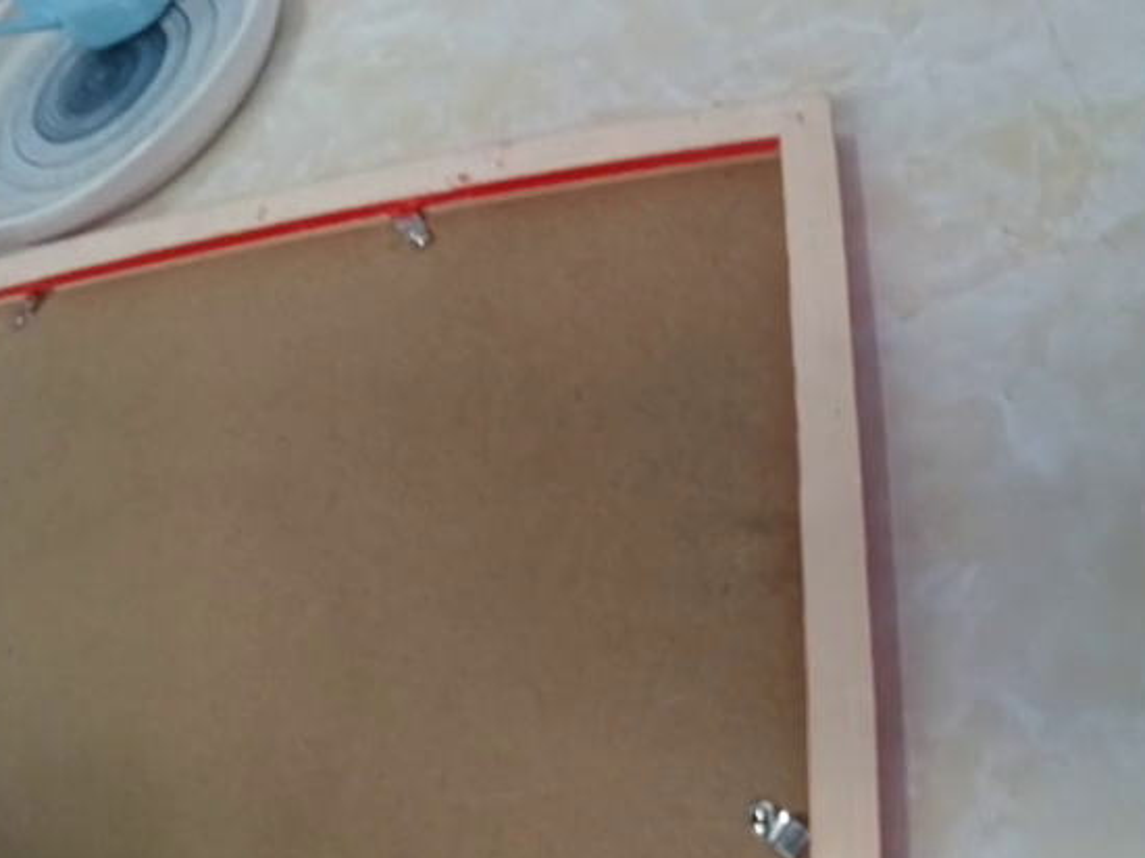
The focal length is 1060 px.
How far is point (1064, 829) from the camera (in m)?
0.23
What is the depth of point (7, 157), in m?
0.42
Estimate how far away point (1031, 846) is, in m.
0.23
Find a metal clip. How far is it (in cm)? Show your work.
Pixel: (777, 827)
Endpoints: (749, 812), (808, 848)
Size in the image = √((808 - 749)² + (848 - 812)²) = 69 px
Real size ≈ 1.6 cm
Distance from the camera = focal length × real size / size in the image = 1060 × 1.6 / 69 = 24.6 cm
